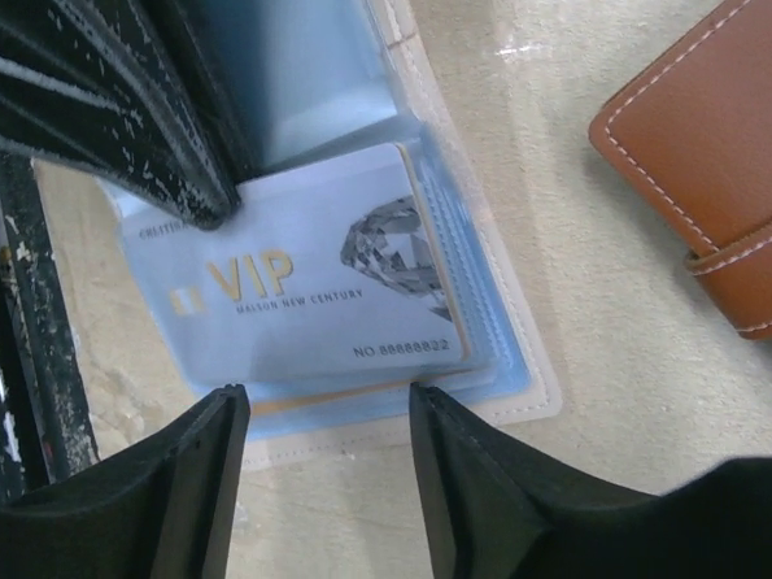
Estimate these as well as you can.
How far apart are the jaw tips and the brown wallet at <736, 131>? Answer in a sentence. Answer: Right now, the brown wallet at <736, 131> is 10.6 centimeters from the gripper tips.
